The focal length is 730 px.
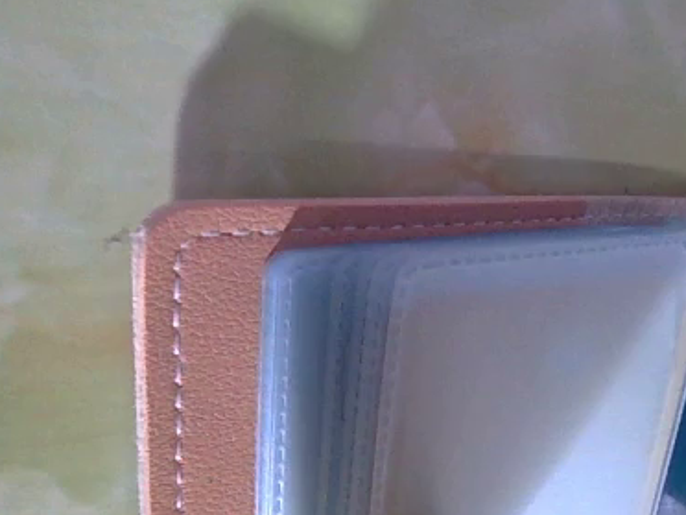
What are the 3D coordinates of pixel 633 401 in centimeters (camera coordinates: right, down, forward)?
(4.1, 2.0, 9.8)

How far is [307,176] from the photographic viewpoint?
0.08 m

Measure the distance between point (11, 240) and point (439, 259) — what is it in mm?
41

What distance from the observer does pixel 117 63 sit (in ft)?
0.23

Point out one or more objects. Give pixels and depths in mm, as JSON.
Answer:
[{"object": "card holder", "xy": [211, 436], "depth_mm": 78}]

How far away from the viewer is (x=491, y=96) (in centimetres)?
9.0

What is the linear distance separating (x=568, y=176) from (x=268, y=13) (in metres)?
0.05

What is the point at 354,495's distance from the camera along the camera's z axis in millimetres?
80

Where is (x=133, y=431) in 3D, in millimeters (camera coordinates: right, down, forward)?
(-23, 19, 80)

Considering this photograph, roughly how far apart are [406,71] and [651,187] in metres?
0.05

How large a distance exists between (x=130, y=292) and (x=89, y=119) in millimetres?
17

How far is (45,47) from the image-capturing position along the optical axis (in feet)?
0.22

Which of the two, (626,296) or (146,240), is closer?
(146,240)

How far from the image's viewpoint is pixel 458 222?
84mm

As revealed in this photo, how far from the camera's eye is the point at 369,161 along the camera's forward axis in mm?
85

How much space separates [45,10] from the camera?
0.222ft
